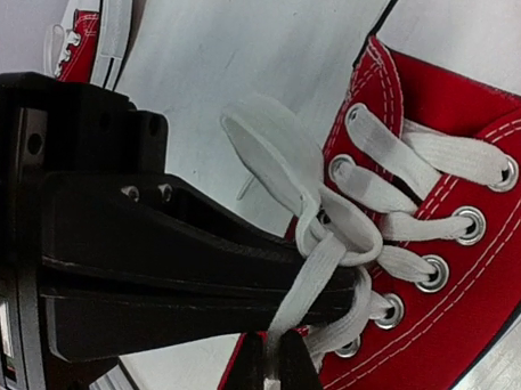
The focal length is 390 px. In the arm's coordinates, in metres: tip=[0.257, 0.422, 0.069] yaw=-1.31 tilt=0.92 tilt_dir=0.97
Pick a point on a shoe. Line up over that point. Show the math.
Shoe: at (465, 143)
Going straight down, the gripper lands at: (282, 343)
Gap right in the picture ≈ 0.043 m
Gap up in the picture ≈ 0.050 m
Picture right, in the arm's axes = (cos(yaw), sin(yaw)) = (cos(-1.31), sin(-1.31)) = (0.258, -0.966)
Picture up, in the arm's axes = (-sin(yaw), cos(yaw)) = (0.966, 0.258)
Move = gap right * picture right + gap up * picture up = 0.043 * (0.258, -0.966) + 0.050 * (0.966, 0.258) = (0.059, -0.029) m
Goal = tip + move = (0.257, 0.422) + (0.059, -0.029) = (0.316, 0.393) m
Length of the move = sqrt(0.059^2 + (-0.029)^2) = 0.066 m
Lined up to begin with (within 0.02 m)? 0.066 >= 0.02, so no
